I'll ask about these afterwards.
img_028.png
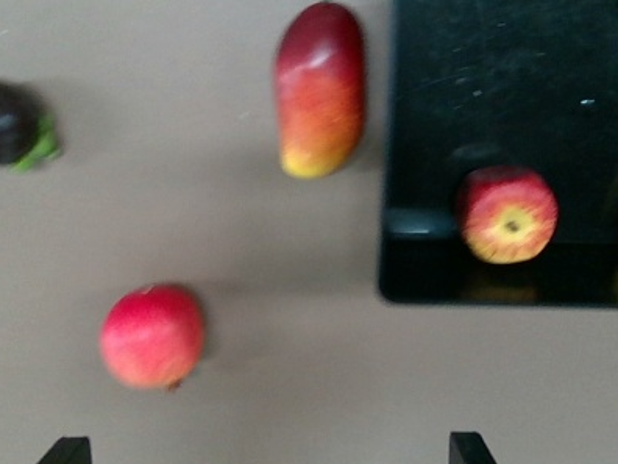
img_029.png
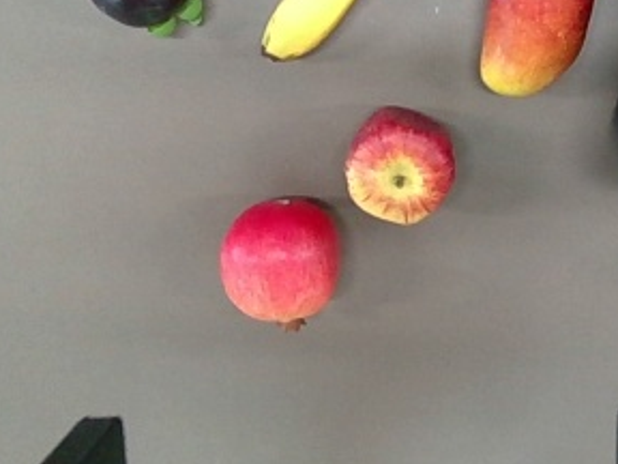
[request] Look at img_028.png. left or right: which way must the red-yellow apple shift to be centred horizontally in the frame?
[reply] left
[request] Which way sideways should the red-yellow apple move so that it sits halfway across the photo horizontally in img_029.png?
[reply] left
